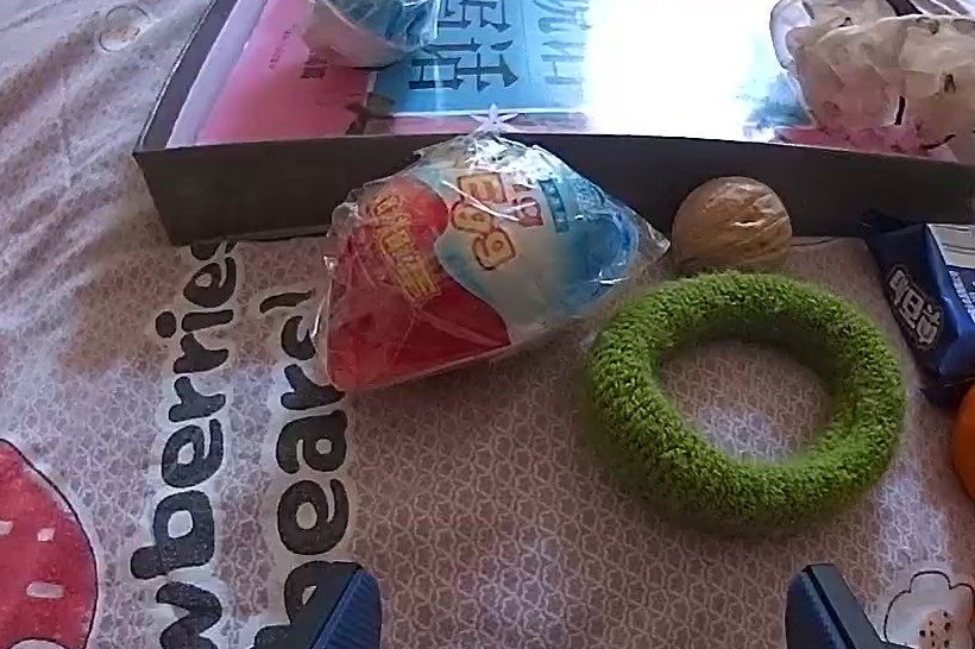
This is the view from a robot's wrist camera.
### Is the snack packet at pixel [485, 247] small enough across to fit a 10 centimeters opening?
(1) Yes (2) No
1

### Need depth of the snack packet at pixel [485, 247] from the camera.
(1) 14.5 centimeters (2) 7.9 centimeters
1

